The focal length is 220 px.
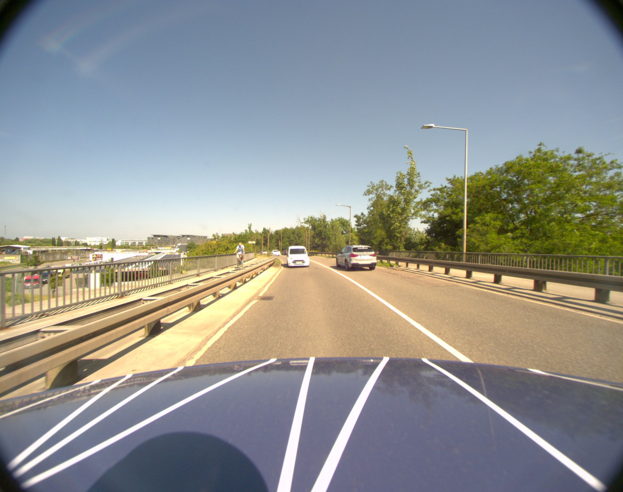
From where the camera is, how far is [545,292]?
621cm

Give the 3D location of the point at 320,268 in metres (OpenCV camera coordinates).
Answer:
(0.62, 1.61, 17.15)

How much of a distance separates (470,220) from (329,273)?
10.7 metres

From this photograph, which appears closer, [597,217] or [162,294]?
[162,294]

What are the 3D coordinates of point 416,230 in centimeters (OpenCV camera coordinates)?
(3139, -538, 6608)

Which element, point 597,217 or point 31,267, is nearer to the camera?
point 597,217

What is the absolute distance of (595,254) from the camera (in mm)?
11557

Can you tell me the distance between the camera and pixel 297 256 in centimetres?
1797

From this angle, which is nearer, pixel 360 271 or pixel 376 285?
pixel 376 285

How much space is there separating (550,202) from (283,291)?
1629 cm

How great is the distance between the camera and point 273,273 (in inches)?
556

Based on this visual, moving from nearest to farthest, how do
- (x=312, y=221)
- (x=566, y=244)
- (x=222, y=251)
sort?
(x=566, y=244) < (x=312, y=221) < (x=222, y=251)

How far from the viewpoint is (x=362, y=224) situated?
27.1 metres

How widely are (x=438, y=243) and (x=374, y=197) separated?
12.9 meters

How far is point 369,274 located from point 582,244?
10297 millimetres

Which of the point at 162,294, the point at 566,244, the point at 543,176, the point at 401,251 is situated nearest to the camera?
the point at 162,294

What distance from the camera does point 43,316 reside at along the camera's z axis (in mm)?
5024

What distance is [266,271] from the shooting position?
1445 centimetres

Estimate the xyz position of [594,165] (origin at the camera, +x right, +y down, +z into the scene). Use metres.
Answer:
(17.45, -5.12, 13.55)

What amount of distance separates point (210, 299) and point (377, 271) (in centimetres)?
1018

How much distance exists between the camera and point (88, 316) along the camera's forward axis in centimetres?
501

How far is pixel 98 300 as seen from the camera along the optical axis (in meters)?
6.50

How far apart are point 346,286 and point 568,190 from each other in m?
14.6
